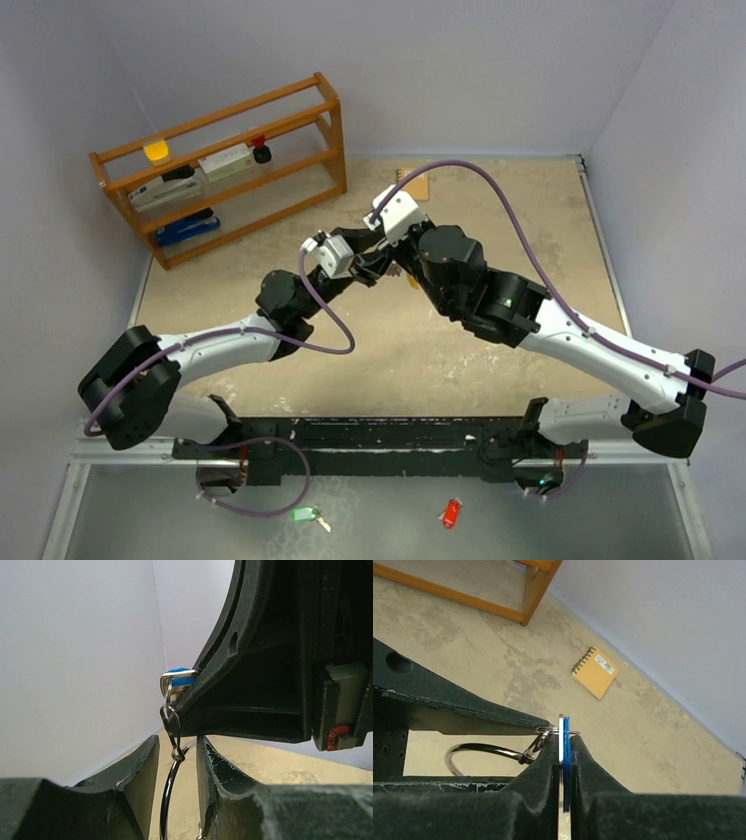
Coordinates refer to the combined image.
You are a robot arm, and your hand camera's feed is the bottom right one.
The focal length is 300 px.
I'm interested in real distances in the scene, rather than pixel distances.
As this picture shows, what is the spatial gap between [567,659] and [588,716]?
131 mm

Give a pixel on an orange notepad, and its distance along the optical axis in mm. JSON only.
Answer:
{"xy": [596, 673], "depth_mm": 634}

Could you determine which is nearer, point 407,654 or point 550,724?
point 550,724

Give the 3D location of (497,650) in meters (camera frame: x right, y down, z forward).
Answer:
(-0.117, -0.093, 0.562)

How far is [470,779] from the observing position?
0.120 meters

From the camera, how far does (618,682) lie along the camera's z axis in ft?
2.187

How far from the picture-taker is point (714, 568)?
0.520 metres

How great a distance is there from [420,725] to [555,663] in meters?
0.480

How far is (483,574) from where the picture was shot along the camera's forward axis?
624 mm

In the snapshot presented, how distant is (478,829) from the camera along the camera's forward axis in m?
0.032

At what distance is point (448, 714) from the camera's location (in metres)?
0.126

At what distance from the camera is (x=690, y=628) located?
24.14 inches

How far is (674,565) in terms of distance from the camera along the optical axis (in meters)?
0.551

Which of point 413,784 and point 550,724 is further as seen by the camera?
point 550,724

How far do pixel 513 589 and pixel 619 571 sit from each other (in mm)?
227

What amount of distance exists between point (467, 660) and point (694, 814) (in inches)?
20.94

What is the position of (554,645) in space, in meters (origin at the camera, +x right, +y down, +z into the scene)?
(-0.011, -0.116, 0.629)

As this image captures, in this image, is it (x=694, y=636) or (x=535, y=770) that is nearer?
(x=535, y=770)
